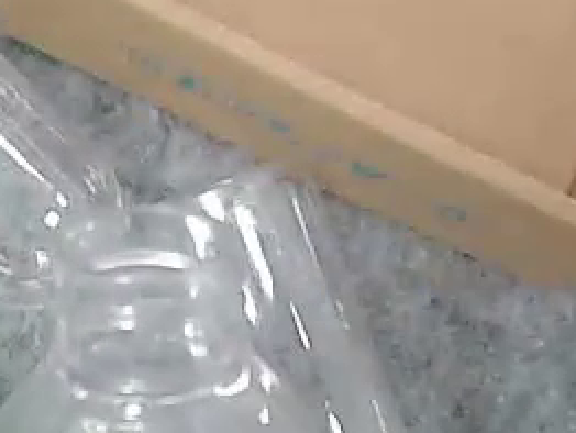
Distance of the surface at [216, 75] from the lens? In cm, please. Estimated at 21.6 cm.
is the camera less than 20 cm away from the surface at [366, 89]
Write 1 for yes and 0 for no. 0
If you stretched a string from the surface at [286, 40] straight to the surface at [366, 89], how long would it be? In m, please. Close to 0.024 m.
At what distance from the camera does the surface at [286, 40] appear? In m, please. That's 0.262 m.
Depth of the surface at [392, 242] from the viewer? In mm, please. It's 263 mm away.
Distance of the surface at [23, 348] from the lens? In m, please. Estimated at 0.233 m.
